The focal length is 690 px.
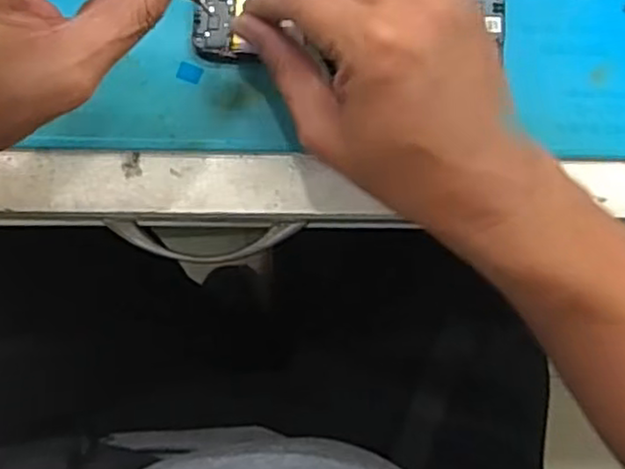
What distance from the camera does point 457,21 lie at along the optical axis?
10.21 inches

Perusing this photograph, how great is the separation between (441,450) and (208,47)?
329mm

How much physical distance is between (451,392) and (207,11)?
12.84 inches

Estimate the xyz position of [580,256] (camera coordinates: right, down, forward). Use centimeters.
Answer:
(11.1, 0.6, 29.8)

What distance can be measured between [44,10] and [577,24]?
277mm

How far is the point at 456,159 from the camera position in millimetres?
271

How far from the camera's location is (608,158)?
0.36 m

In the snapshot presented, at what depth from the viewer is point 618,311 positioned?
1.016ft

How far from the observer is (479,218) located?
0.29m

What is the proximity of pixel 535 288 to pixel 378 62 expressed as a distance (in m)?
0.13

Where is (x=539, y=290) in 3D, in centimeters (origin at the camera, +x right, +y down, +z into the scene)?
(9.7, 2.1, 31.1)

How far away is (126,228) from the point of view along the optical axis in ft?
1.35

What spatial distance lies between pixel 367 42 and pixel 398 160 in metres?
0.05

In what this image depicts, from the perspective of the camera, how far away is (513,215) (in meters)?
0.29

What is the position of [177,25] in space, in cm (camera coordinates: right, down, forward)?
(-7.0, -10.8, 33.9)

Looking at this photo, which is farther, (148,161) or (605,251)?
(148,161)

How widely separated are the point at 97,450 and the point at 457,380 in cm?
25.0

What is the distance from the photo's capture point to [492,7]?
13.67 inches

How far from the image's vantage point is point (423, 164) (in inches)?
10.73
